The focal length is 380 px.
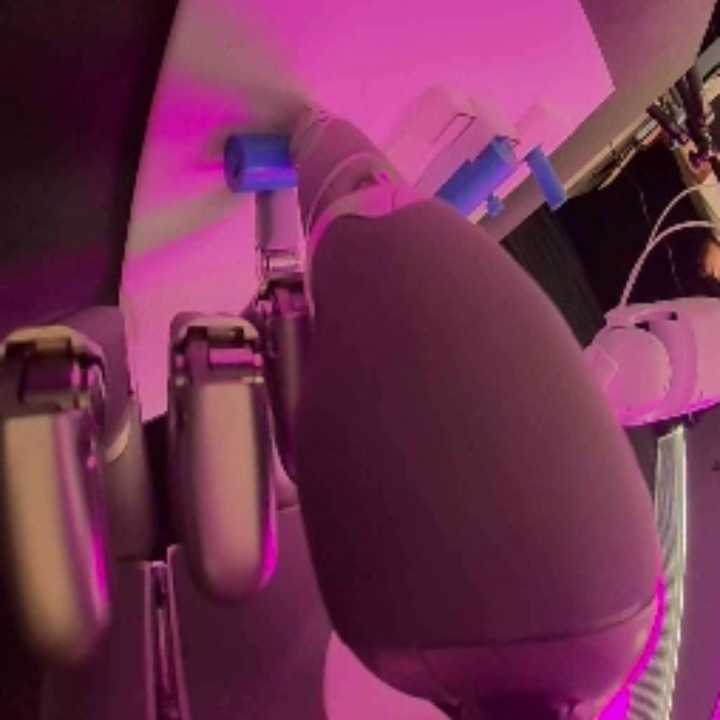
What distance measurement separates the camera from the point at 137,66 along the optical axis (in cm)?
6.9

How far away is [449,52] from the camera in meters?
0.119

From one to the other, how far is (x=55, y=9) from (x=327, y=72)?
0.074 metres

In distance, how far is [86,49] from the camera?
5.7 centimetres

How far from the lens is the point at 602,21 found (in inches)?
6.11

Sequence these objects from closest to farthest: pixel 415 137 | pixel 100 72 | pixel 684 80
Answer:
pixel 100 72 < pixel 415 137 < pixel 684 80

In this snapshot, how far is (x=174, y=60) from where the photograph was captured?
6.8 centimetres

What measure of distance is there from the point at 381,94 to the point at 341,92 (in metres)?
0.020

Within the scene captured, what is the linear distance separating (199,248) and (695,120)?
904mm

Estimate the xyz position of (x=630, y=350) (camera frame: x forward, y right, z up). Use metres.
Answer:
(0.347, 0.286, -0.002)

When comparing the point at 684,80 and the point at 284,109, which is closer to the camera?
the point at 284,109

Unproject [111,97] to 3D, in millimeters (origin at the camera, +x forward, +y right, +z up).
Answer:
(71, -61, 48)

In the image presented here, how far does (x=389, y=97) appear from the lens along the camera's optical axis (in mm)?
126

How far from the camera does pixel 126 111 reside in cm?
7.7

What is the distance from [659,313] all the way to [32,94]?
516mm

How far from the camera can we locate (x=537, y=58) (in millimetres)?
154

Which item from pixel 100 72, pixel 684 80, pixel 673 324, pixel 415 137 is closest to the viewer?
pixel 100 72

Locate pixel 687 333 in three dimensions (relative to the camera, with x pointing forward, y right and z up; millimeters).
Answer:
(340, 369, 8)

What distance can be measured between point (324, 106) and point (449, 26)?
0.049 metres

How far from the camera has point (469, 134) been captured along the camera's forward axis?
0.154 meters

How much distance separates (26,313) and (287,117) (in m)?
0.116

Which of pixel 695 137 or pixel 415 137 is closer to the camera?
pixel 415 137

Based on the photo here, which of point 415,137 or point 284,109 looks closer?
point 284,109
